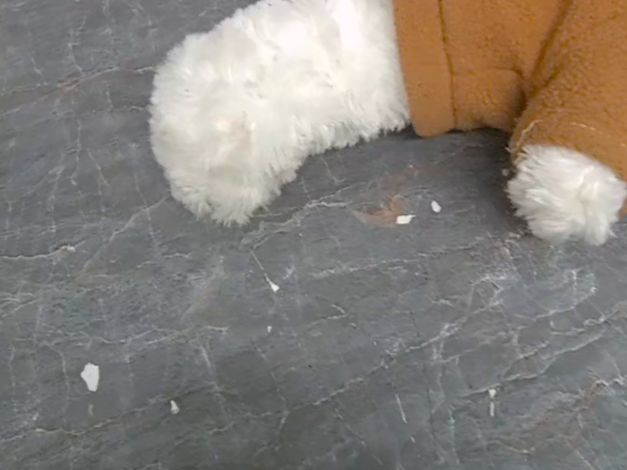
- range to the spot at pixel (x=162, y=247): 24.7 cm.
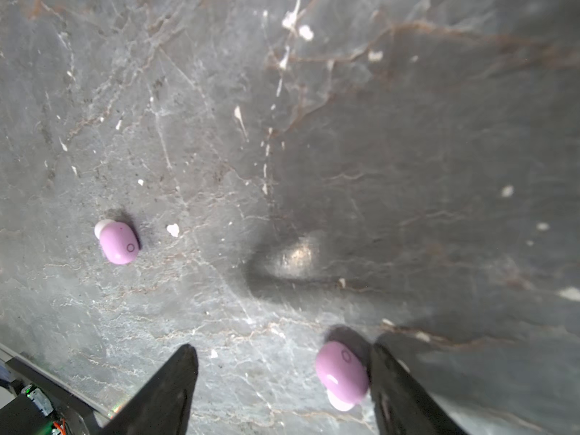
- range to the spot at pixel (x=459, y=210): 7.0 cm.
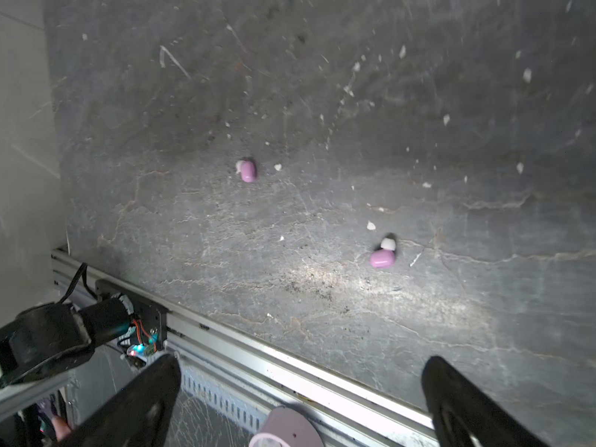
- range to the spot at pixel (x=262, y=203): 28.3 cm.
